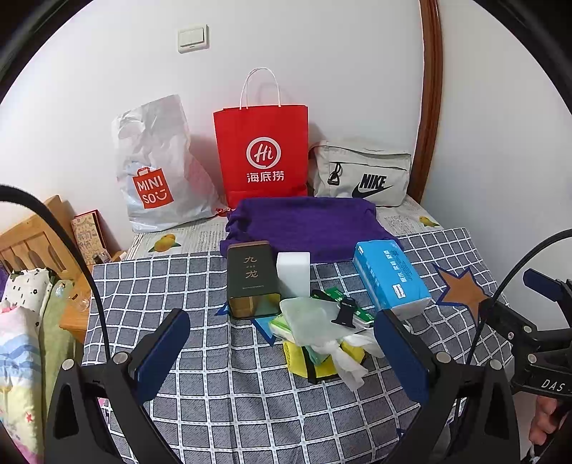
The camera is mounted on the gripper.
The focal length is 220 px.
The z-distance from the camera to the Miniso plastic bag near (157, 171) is 40.2 cm.
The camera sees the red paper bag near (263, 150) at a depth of 50.2 cm.
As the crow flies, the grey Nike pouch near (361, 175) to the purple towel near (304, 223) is 22.0 cm.
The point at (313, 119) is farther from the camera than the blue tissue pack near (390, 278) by 26.8 cm.
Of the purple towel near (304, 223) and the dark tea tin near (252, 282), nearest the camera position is the dark tea tin.
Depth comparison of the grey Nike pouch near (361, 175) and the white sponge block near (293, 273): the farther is the grey Nike pouch.
